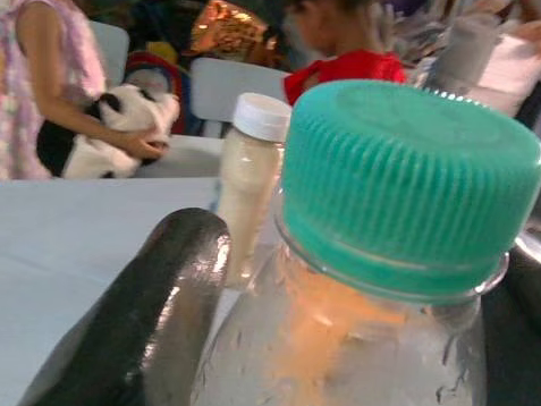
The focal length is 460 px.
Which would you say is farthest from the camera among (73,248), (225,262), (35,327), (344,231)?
(73,248)

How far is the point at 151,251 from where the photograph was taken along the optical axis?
78 mm

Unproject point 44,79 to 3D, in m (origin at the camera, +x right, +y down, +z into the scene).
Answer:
(-0.428, -0.233, 0.898)

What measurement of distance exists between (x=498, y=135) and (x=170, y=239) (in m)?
0.054

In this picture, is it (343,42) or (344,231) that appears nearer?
(344,231)

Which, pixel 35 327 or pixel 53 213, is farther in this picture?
pixel 53 213

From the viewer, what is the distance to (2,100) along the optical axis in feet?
3.163

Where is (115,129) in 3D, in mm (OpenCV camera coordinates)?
(-311, -146, 941)

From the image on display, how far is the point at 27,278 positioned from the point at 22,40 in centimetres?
74.9

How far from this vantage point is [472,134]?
62 millimetres

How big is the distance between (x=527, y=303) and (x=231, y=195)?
25.2 centimetres

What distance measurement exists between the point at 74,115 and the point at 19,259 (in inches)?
26.06

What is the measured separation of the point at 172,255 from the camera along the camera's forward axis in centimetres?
7.5

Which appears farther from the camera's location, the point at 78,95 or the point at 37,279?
the point at 78,95

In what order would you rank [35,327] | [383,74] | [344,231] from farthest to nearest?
[383,74], [35,327], [344,231]

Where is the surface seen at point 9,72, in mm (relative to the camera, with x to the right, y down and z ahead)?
(-515, -258, 937)

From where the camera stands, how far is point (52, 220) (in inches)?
14.40

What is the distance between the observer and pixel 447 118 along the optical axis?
6.6 centimetres

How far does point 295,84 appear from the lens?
83.6 cm

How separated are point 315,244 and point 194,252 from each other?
23mm

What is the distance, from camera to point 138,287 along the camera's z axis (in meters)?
0.067

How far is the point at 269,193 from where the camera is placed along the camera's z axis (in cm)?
31.4

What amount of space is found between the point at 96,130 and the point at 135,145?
8.1 cm
